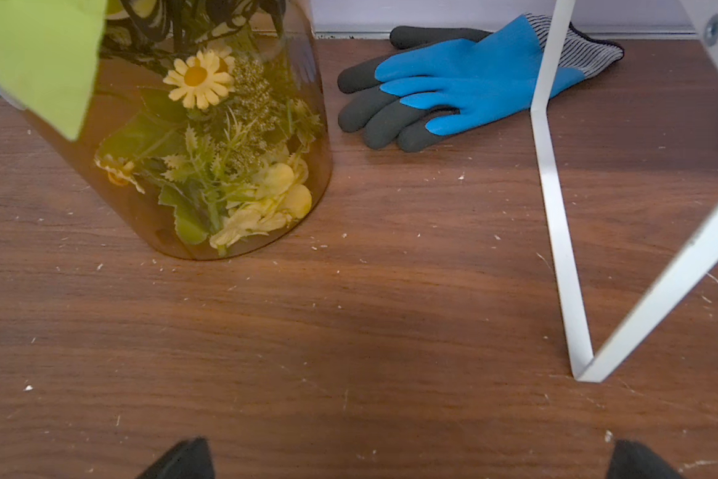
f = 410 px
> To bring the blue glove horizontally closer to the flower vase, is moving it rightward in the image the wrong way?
yes
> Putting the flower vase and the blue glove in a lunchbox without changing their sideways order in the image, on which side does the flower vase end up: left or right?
left
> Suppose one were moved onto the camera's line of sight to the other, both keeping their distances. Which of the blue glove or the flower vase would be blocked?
the blue glove
